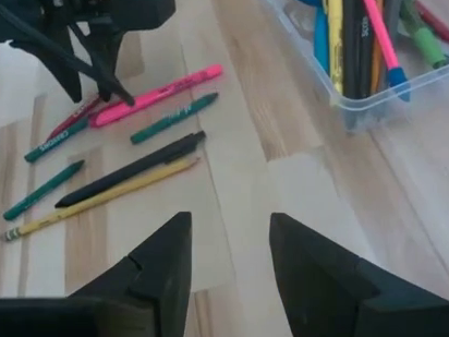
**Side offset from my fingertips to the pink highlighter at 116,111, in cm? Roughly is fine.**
Best guess: 9 cm to the left.

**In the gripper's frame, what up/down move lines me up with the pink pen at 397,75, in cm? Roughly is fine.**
You'd move 3 cm up.

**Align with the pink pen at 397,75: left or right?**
The answer is right.

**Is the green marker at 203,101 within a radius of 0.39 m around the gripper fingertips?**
yes

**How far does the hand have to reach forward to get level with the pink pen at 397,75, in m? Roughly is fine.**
It's 0.16 m.

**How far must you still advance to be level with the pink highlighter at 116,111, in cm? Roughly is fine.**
Still 24 cm.

